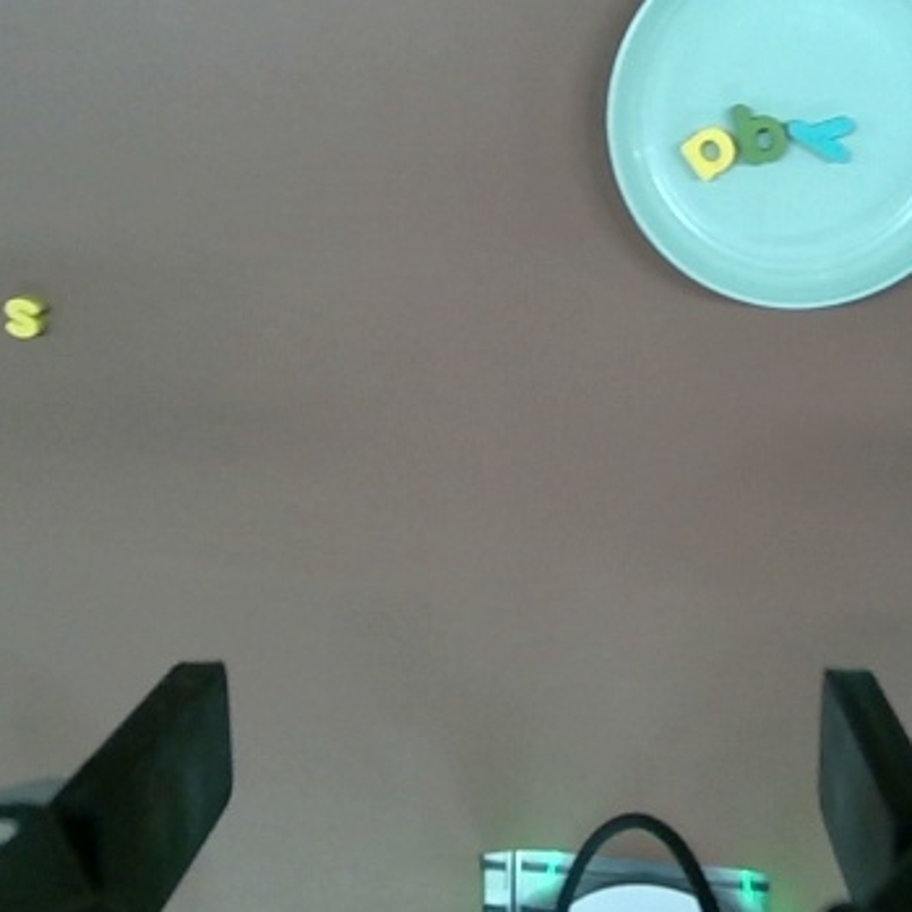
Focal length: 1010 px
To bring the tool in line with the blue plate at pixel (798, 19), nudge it right.
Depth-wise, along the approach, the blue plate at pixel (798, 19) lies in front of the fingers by 378 mm.
